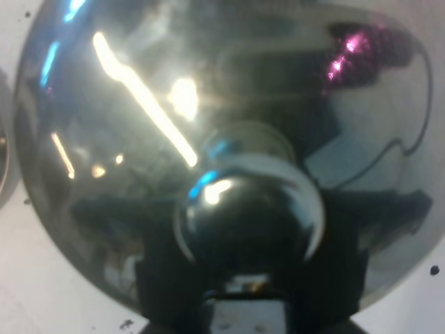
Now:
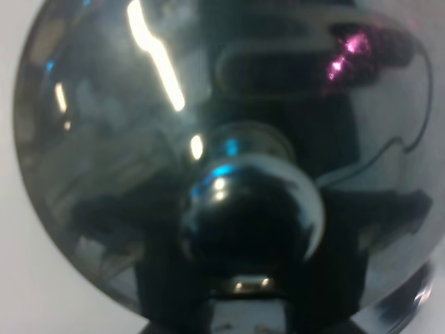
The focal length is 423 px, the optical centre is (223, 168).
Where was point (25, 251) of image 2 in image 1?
out of view
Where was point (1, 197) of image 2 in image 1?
out of view
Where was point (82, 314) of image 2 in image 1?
out of view
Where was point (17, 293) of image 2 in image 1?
out of view
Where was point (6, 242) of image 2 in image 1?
out of view
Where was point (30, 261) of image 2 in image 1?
out of view
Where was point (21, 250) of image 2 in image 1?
out of view
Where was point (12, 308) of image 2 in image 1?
out of view
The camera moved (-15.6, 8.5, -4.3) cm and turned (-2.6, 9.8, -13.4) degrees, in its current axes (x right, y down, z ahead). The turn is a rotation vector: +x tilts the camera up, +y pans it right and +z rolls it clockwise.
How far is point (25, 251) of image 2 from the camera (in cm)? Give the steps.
Same point in image 1: out of view, so can't triangulate
Depth ≈ 22.5 cm
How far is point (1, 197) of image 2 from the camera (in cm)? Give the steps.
Same point in image 1: out of view, so can't triangulate
Depth ≈ 21.5 cm
